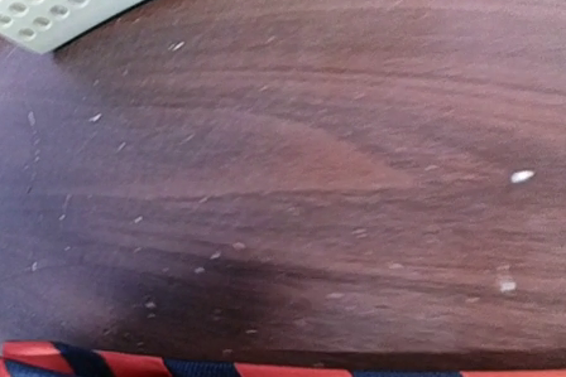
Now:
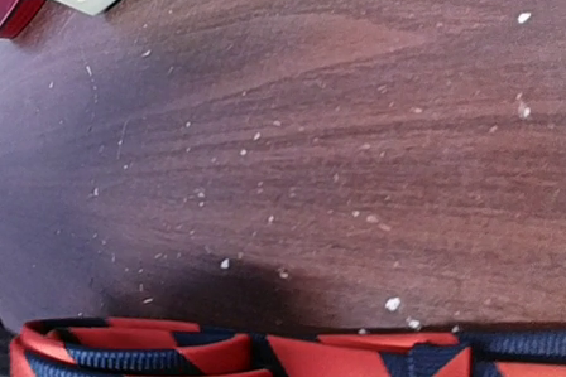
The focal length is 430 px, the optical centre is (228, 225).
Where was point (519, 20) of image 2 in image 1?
[517, 179]
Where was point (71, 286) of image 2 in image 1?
hidden
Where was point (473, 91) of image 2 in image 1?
[457, 254]
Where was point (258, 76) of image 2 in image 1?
[221, 183]
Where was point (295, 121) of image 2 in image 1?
[259, 248]
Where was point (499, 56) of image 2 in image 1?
[490, 218]
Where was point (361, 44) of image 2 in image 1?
[342, 173]
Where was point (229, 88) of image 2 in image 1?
[187, 189]
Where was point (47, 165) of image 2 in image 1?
out of view
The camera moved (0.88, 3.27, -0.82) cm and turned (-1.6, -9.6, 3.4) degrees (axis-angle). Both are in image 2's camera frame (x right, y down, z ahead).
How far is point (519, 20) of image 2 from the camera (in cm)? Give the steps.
Same point in image 1: (517, 179)
Lens distortion: too large to triangulate
Estimated depth ≈ 8.0 cm
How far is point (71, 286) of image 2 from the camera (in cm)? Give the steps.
Same point in image 1: hidden, so can't triangulate
Estimated depth ≈ 19.5 cm
